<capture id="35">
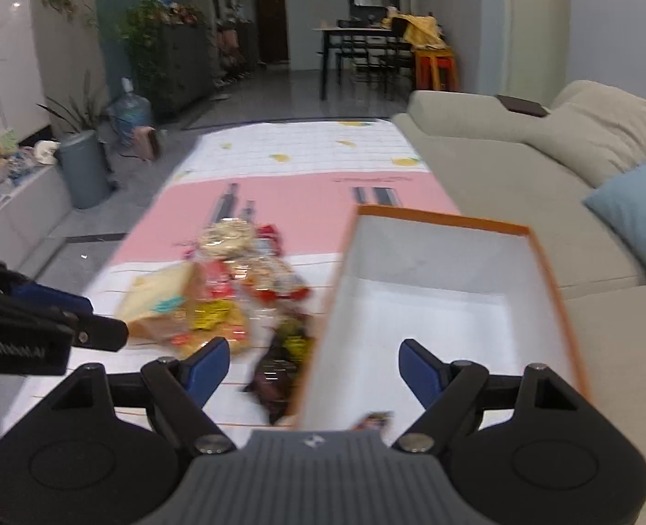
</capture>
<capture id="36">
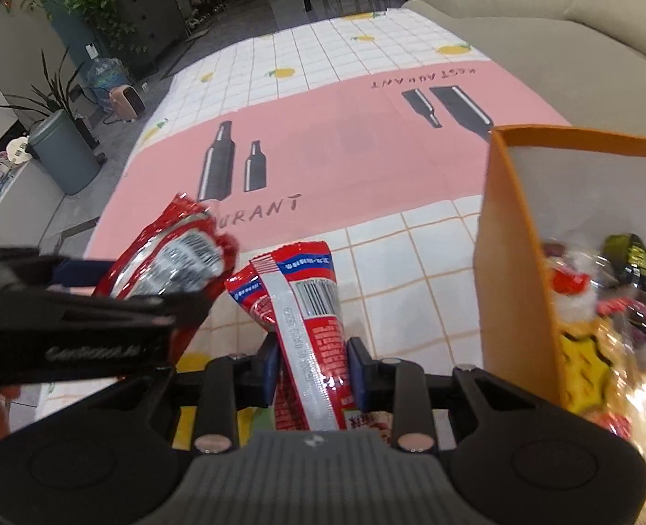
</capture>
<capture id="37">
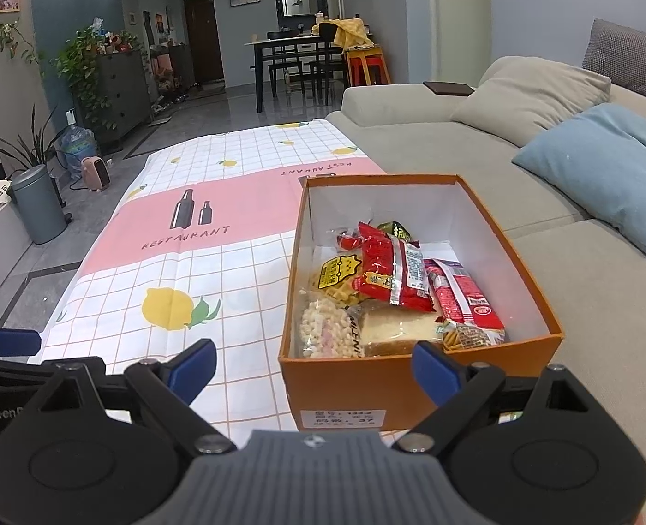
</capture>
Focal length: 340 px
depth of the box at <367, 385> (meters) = 0.23
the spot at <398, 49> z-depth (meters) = 2.39
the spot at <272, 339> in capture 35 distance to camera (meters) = 0.33
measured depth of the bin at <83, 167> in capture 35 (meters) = 1.46
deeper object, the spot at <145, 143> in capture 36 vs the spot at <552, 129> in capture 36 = spot at <145, 143> in capture 36
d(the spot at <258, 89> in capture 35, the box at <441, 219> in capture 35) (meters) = 4.08
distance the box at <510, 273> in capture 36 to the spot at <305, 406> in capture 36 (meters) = 0.10
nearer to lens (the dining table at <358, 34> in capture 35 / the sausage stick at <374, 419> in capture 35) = sausage stick
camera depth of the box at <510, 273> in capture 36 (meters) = 0.14
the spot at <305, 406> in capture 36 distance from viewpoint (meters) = 0.11
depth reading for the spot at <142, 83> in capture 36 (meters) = 2.19
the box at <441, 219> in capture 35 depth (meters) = 0.37
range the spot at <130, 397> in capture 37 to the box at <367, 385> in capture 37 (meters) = 0.18
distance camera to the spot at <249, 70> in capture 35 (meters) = 4.79
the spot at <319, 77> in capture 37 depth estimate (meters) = 3.48
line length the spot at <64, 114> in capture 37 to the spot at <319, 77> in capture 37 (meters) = 2.67
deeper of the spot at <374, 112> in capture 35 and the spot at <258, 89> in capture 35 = spot at <258, 89> in capture 35
